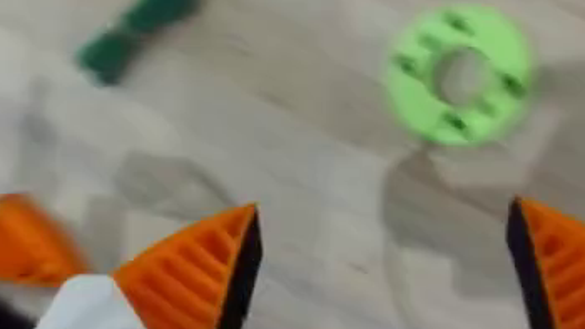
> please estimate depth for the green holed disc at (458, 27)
The green holed disc at (458, 27) appears at a camera distance of 37.7 centimeters.
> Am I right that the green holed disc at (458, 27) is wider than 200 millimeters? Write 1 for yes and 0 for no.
0
